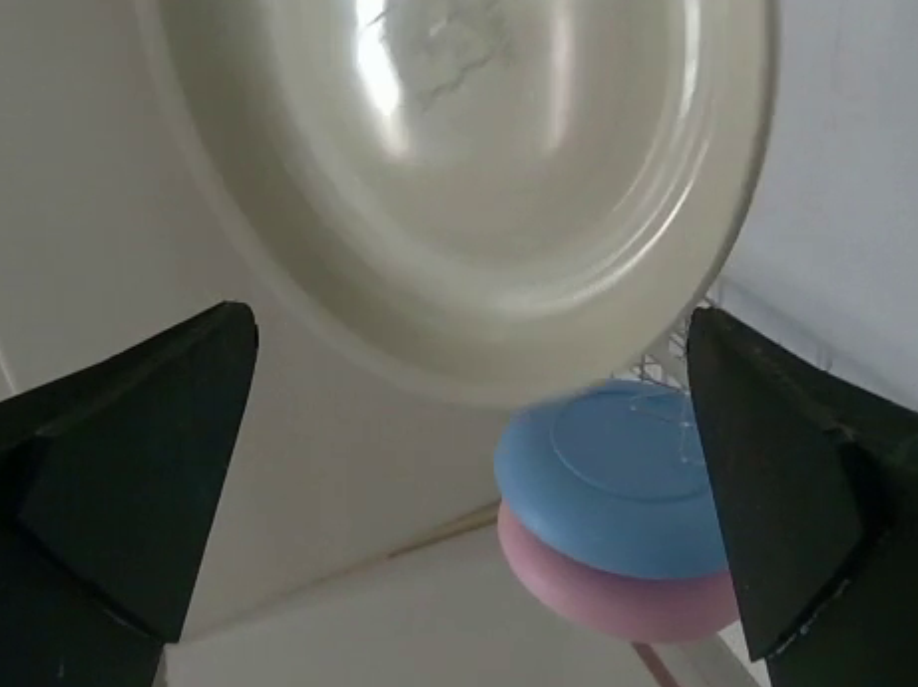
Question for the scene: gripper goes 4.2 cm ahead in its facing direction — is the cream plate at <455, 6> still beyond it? yep
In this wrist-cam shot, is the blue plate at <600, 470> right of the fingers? yep
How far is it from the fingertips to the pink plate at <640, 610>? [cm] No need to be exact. Distance is 43 cm.
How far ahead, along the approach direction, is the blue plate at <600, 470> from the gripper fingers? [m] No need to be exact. 0.13 m ahead.
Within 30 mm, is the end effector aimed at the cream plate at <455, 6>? yep
